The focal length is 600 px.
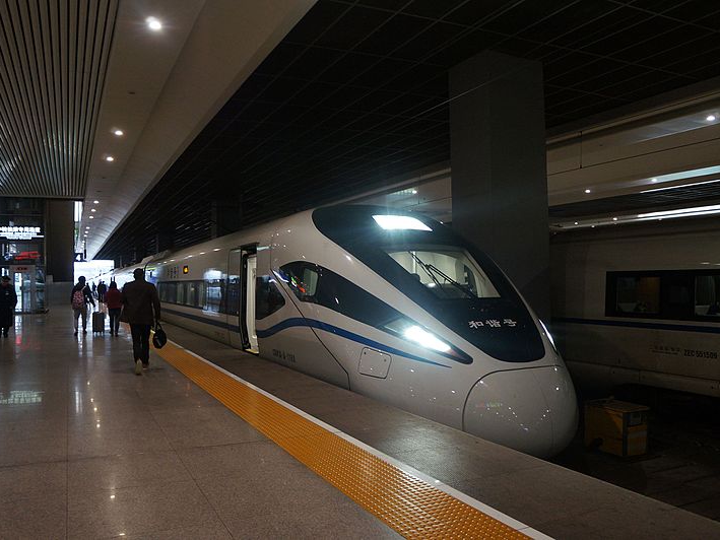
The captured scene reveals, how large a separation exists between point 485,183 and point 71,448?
18.8ft

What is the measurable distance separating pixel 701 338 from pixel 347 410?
602 cm

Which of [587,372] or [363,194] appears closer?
[587,372]

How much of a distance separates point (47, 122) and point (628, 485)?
13.1 meters

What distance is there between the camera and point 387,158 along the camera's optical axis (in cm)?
1458

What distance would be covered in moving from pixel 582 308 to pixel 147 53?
8.82 meters

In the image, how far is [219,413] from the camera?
5.72m

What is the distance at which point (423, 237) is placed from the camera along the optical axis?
23.3 ft

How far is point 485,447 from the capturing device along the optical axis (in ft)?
14.7

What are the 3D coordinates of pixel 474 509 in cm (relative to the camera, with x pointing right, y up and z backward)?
(63, -131, -327)

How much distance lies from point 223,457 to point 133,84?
950 cm

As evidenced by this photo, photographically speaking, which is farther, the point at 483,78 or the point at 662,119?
the point at 662,119

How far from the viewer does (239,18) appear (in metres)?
8.07

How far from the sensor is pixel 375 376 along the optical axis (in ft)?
20.3

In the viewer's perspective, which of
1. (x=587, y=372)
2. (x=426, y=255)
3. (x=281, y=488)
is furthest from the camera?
(x=587, y=372)

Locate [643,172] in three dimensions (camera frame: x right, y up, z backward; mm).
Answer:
(5223, 1805, -10971)

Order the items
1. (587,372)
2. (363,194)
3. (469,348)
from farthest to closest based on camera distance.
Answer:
(363,194) > (587,372) > (469,348)

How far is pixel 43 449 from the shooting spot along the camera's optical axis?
4.56 m

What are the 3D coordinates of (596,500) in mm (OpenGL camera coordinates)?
(1352, -1320, -3406)

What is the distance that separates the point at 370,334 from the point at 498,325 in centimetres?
130

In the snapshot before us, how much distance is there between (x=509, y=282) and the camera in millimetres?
6674

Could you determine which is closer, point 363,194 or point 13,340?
point 13,340

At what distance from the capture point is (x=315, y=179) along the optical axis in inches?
690
